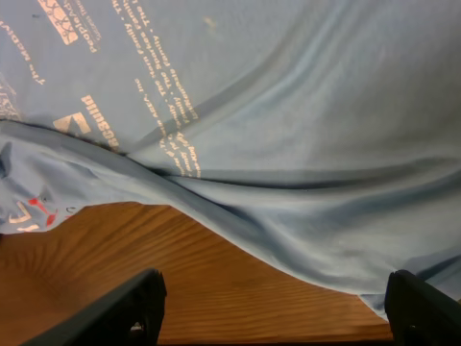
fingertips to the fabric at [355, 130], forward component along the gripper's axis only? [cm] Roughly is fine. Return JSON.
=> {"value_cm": 12}
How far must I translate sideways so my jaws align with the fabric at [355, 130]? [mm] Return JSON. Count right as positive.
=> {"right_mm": 52}
